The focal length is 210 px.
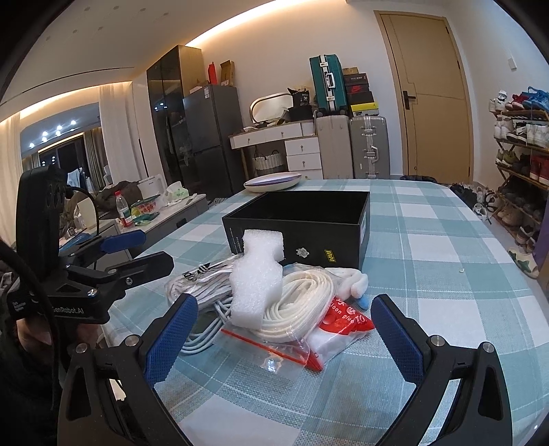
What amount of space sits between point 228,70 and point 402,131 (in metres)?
2.29

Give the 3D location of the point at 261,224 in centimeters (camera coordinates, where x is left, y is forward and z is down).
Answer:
(2.7, 24.6, -1.5)

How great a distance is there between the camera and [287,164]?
2219 millimetres

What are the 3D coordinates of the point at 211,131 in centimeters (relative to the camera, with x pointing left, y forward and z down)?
(84.5, 211.1, -122.2)

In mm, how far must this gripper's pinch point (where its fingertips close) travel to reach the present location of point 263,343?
43

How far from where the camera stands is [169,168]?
2772mm

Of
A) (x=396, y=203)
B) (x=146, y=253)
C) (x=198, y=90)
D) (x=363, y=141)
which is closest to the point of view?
(x=146, y=253)

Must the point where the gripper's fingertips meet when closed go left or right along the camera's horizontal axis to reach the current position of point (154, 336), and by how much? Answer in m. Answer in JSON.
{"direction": "left", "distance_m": 0.052}

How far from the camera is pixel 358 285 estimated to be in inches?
7.36

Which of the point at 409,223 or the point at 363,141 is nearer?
the point at 409,223

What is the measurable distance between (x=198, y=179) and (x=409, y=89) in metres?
2.84

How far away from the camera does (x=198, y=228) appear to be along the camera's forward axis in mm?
465

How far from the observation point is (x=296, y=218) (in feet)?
1.16

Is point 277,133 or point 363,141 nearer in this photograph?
point 363,141

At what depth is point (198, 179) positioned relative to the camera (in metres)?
2.61

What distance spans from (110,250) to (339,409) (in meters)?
0.27

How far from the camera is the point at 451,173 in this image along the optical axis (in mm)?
1790

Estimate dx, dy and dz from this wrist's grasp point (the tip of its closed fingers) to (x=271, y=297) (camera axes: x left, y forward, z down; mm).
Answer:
(11, 19, 7)

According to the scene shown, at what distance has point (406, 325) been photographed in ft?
0.24

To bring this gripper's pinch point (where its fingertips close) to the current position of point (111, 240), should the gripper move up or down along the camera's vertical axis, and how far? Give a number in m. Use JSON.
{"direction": "up", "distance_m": 0.033}

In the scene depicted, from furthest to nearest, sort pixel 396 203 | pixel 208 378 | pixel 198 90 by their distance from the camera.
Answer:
pixel 198 90, pixel 396 203, pixel 208 378

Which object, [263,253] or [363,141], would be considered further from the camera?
[363,141]

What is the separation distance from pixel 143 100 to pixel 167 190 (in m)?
2.58

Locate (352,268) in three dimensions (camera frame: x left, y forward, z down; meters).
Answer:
(-0.073, 0.217, 0.033)

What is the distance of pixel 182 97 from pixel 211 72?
512 mm

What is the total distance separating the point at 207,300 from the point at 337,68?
2.13 meters

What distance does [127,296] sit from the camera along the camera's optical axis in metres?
0.26
